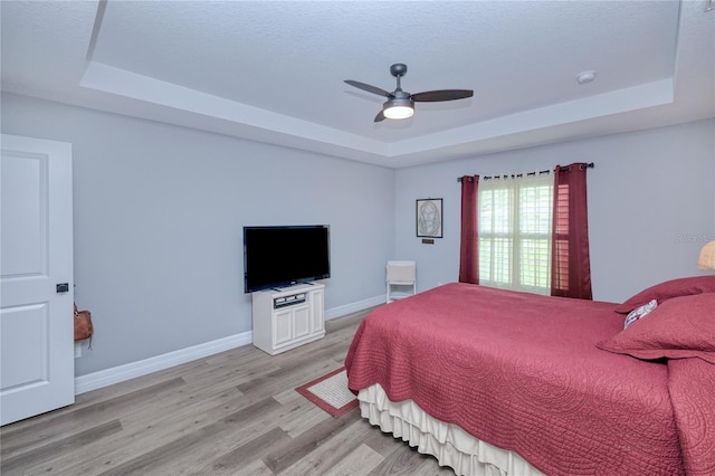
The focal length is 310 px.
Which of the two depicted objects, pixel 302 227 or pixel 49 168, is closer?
pixel 49 168

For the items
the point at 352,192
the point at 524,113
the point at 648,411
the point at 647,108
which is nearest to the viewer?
the point at 648,411

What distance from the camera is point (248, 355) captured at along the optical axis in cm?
338

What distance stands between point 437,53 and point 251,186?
2442 mm

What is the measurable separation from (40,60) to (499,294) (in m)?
3.77

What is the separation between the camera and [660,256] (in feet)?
10.7

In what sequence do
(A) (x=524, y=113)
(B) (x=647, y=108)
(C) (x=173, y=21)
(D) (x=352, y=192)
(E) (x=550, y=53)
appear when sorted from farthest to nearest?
1. (D) (x=352, y=192)
2. (A) (x=524, y=113)
3. (B) (x=647, y=108)
4. (E) (x=550, y=53)
5. (C) (x=173, y=21)

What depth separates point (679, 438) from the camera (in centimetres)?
107

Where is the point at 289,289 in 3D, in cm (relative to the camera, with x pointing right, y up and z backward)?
(-79, -61, -367)

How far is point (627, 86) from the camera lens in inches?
107

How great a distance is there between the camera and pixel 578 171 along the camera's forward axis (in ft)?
12.0

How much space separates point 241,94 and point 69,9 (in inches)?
55.4

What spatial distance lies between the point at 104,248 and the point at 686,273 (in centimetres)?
554

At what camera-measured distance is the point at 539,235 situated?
3.97 meters

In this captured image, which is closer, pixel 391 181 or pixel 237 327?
pixel 237 327

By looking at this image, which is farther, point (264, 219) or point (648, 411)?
point (264, 219)

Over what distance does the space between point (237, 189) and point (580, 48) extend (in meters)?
3.31

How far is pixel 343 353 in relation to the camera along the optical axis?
3.42m

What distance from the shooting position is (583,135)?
3.52 meters

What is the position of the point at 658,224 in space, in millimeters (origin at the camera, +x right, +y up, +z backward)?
(3128, 145, -3264)

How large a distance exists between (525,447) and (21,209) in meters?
3.51

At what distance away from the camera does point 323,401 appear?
2.50 m

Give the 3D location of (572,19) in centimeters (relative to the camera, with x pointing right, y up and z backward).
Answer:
(127, 129, -186)
